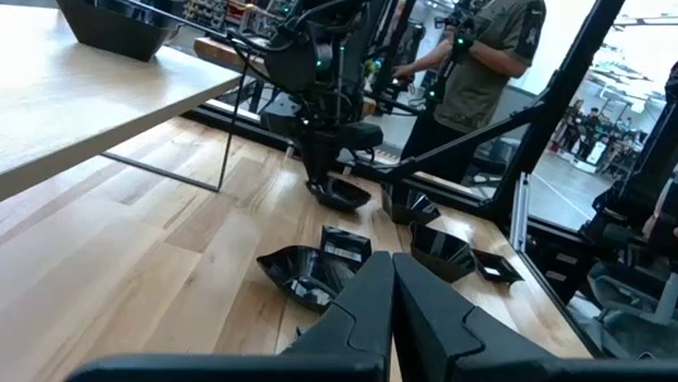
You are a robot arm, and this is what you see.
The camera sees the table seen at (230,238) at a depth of 449 mm.
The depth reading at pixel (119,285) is 335 mm.
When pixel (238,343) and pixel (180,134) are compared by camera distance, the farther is pixel (180,134).
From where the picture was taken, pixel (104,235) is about 385 mm away.
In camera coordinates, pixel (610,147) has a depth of 3471 mm.
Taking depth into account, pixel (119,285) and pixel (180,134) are 384 mm apart.
